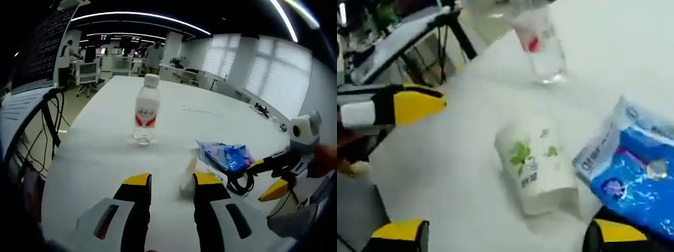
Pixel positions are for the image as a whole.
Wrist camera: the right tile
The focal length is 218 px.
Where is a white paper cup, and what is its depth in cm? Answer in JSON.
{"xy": [535, 162], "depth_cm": 18.4}
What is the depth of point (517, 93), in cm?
36.9
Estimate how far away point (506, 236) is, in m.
0.204
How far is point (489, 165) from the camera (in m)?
0.282
